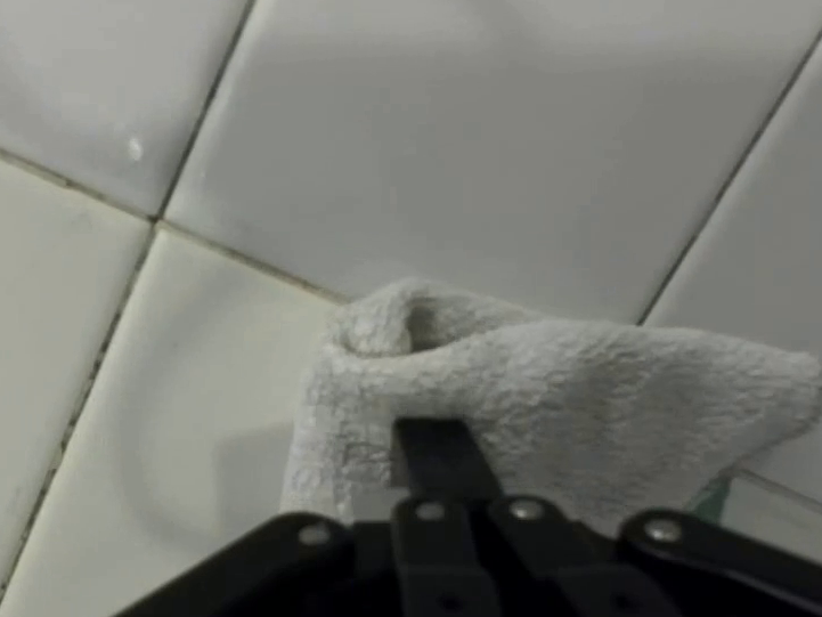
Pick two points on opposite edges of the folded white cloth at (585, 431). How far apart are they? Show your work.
True span: about 10.1 cm
Edge pixels: (302, 390), (755, 457)
Apparent span = sqrt((755 - 302)^2 + (457 - 390)^2) = 458 px
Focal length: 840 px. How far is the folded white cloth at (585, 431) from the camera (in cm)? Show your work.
Distance from the camera = focal length * true span / apparent span = 840 * 10.1 / 458 = 18.5 cm
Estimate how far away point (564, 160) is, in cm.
17.7
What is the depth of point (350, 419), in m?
0.169
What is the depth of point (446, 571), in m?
0.105
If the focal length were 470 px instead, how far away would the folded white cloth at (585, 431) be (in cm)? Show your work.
Distance from the camera = focal length * true span / apparent span = 470 * 10.1 / 458 = 10.4 cm
